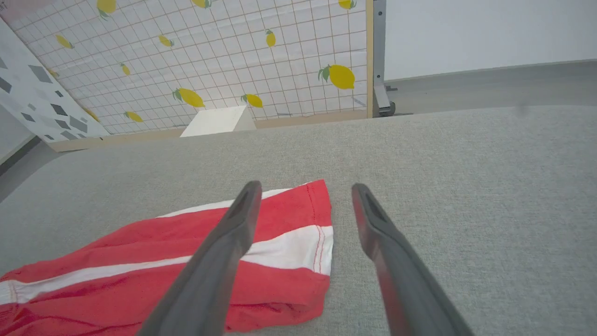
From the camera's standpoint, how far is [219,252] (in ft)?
0.229

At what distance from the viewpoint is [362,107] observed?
828 mm

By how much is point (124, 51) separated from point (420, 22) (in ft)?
3.406

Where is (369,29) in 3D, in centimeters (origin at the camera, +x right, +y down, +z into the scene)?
(20.3, -39.5, 64.5)

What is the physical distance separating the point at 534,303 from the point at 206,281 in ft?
0.670

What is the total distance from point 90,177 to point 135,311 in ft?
1.073

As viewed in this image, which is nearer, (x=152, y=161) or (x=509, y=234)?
(x=509, y=234)

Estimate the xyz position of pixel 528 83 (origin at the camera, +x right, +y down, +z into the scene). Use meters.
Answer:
(0.866, -0.319, 0.827)

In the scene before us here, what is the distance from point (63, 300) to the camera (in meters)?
0.174

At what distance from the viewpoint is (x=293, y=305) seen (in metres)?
0.157

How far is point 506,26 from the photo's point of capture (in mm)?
712

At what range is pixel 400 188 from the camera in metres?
0.225

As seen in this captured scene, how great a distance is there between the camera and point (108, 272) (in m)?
0.193

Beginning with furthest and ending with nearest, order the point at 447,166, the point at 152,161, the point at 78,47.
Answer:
the point at 78,47, the point at 152,161, the point at 447,166

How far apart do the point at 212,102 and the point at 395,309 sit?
982mm

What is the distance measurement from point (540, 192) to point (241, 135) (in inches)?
14.12

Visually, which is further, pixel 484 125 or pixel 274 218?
pixel 484 125

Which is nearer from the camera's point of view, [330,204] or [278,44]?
[330,204]

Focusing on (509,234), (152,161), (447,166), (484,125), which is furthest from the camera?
(152,161)

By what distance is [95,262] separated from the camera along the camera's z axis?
202mm

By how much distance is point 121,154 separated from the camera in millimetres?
413

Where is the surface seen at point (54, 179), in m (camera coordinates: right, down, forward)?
(-0.454, 0.021, 0.408)

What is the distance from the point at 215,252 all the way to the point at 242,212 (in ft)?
0.065
